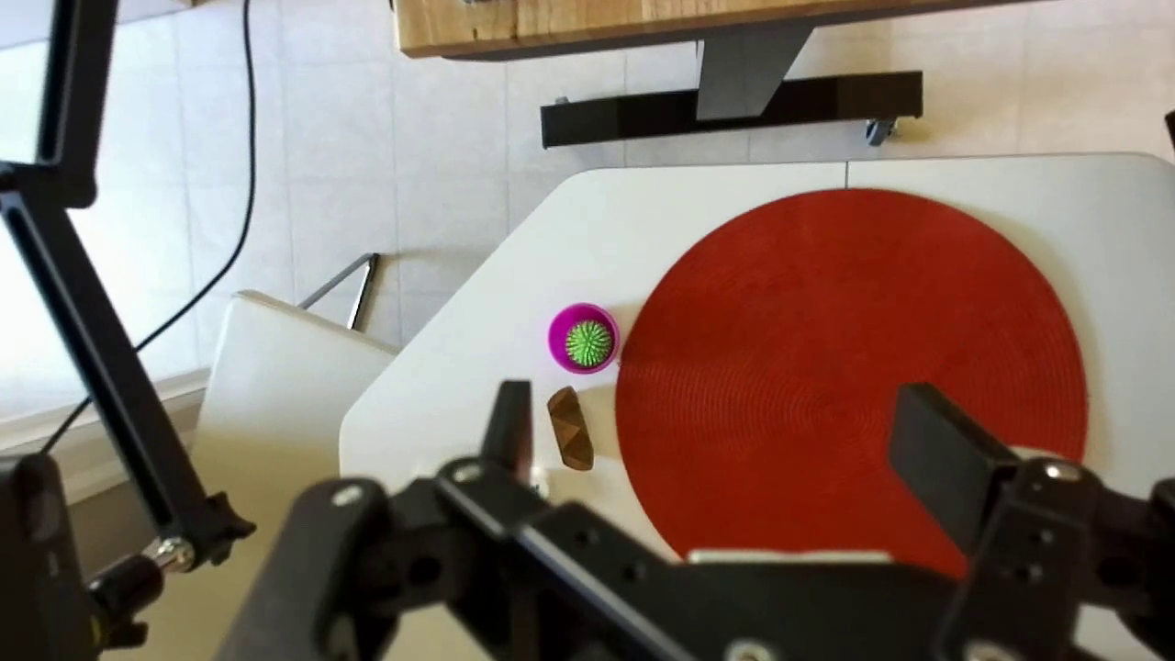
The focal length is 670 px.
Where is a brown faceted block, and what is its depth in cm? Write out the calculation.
Location: (572, 429)
Edges: (558, 390), (582, 471)
Span in the image = √((582 − 558)² + (471 − 390)²) = 84 px
Actual span ≈ 7.2 cm
Distance from the camera = focal length × actual span ÷ span in the image = 670 × 7.2 ÷ 84 = 57.4 cm
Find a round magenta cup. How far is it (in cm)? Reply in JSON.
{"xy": [558, 341], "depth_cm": 55.3}
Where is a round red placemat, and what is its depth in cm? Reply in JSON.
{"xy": [854, 349], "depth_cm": 55.2}
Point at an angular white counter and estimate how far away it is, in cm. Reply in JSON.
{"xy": [496, 349], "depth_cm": 59.6}
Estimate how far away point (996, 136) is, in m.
1.209
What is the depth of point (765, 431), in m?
0.572
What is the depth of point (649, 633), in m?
0.072
